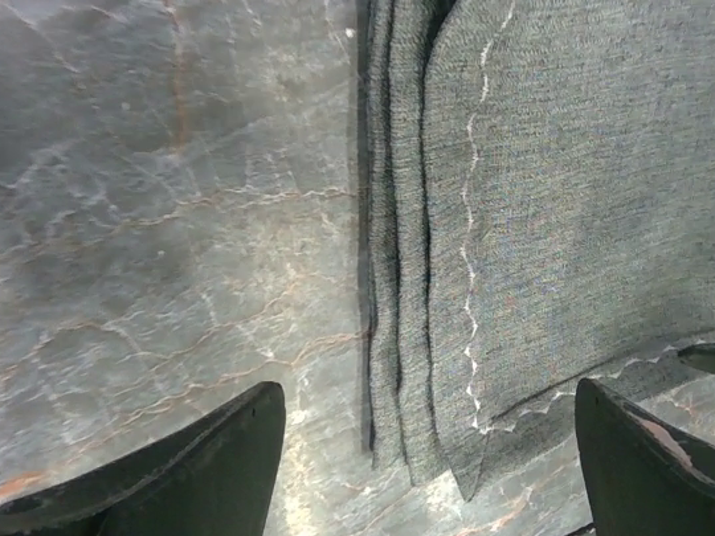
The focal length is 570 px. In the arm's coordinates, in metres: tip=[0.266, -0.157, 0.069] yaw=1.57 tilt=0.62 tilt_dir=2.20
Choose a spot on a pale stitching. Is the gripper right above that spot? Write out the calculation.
Pale stitching: at (489, 45)
Going straight down, the gripper lands at: (336, 295)
Gap right in the image ≈ 0.057 m
Gap up in the image ≈ 0.075 m
Image right, in the arm's axes = (cos(yaw), sin(yaw)) = (cos(1.57), sin(1.57)) = (0.001, 1.000)
Image up, in the arm's axes = (-sin(yaw), cos(yaw)) = (-1.000, 0.001)
Move = gap right · image right + gap up · image up = 0.057 · (0.001, 1.000) + 0.075 · (-1.000, 0.001) = (-0.075, 0.057) m
New position = tip + move = (0.266, -0.157) + (-0.075, 0.057) = (0.191, -0.100) m
Length of the move = √((-0.075)² + 0.057²) = 0.094 m
Lined up (within 0.02 m)? 0.094 ≥ 0.02, so no
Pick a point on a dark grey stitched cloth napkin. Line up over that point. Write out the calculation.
Dark grey stitched cloth napkin: at (601, 131)
Going straight down, the gripper lands at: (336, 295)
Gap right in the image ≈ 0.112 m
Gap up in the image ≈ 0.043 m
Image right, in the arm's axes = (cos(yaw), sin(yaw)) = (cos(1.57), sin(1.57)) = (0.001, 1.000)
Image up, in the arm's axes = (-sin(yaw), cos(yaw)) = (-1.000, 0.001)
Move = gap right · image right + gap up · image up = 0.112 · (0.001, 1.000) + 0.043 · (-1.000, 0.001) = (-0.043, 0.112) m
New position = tip + move = (0.266, -0.157) + (-0.043, 0.112) = (0.223, -0.045) m
Length of the move = √((-0.043)² + 0.112²) = 0.120 m
Lined up already (within 0.02 m)? 0.120 ≥ 0.02, so no
